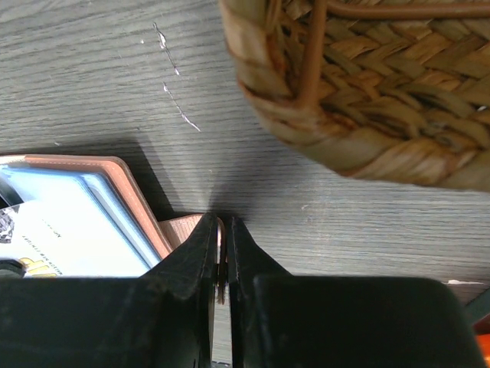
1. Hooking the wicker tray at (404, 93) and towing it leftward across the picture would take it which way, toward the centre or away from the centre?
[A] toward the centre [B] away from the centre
A
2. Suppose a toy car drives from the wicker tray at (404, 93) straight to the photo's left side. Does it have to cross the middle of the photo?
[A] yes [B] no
A
